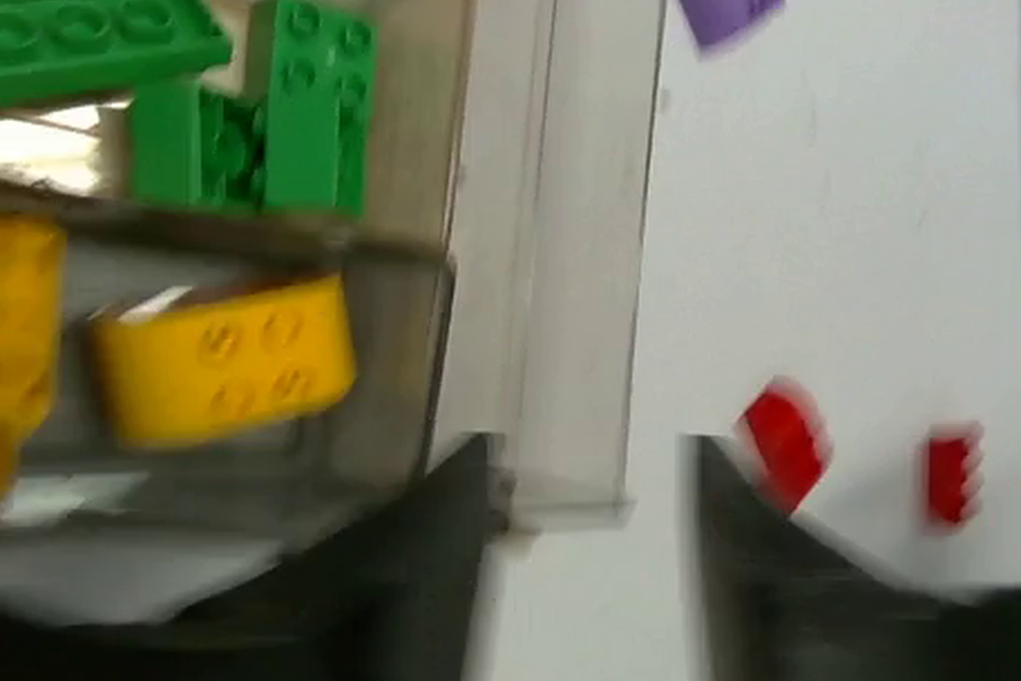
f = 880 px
Input: If the arm is centered on the yellow lego at x=199, y=369 and needs to be centered on the green lego at x=30, y=36, does it move right or left in the camera view?
Output: left
Input: Reading across the image the way English is read, which one comes later, the green lego at x=30, y=36 or the yellow lego at x=199, y=369?
Output: the yellow lego
Input: If this photo were turned upside down, which would then appear higher in it: the yellow lego at x=199, y=369 or the green lego at x=30, y=36?
Output: the yellow lego
